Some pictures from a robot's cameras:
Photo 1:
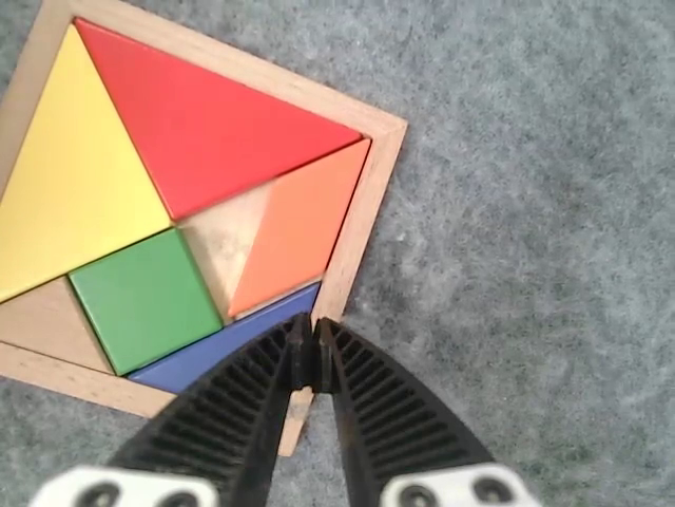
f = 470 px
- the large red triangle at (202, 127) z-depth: 15.3 centimeters
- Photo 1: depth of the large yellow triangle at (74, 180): 14.7 centimeters
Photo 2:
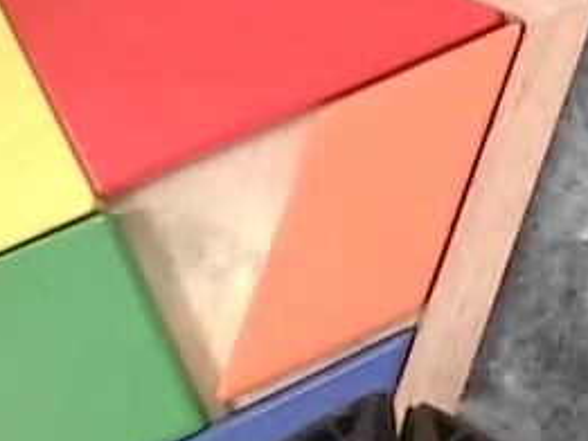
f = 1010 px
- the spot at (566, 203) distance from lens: 16.6 centimeters
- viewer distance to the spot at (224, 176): 16.4 centimeters
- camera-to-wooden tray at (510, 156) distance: 16.0 centimeters
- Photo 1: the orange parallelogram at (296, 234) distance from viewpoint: 15.9 centimeters
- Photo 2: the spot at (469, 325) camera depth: 15.9 centimeters
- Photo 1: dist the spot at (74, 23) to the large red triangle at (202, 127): 4.9 centimeters
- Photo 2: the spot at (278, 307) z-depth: 16.0 centimeters
